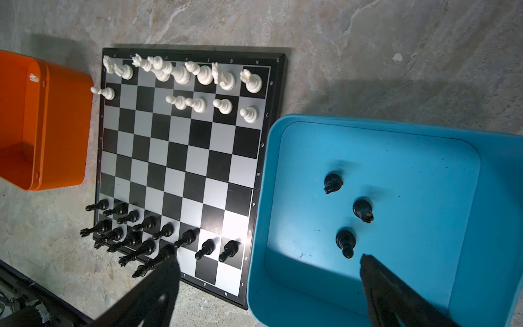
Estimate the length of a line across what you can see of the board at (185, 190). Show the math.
Actual span ≈ 27.0 cm
Edges: (181, 271), (194, 50)
Apparent span = √((194 − 181)² + (271 − 50)²) = 221 px
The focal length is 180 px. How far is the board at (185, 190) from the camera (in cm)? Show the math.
Depth = focal length × actual span ÷ apparent span = 180 × 27.0 ÷ 221 = 22.0 cm
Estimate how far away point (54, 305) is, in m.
0.36
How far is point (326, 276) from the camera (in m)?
0.21
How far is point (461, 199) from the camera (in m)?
0.17
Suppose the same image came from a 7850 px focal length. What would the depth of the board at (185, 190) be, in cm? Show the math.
Depth = focal length × actual span ÷ apparent span = 7850 × 27.0 ÷ 221 = 959.0 cm
